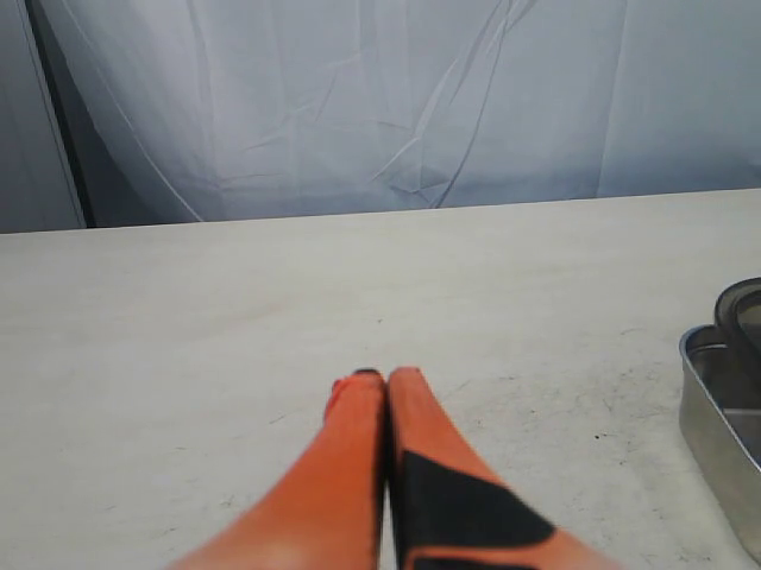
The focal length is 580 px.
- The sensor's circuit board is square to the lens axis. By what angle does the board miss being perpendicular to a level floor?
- 30 degrees
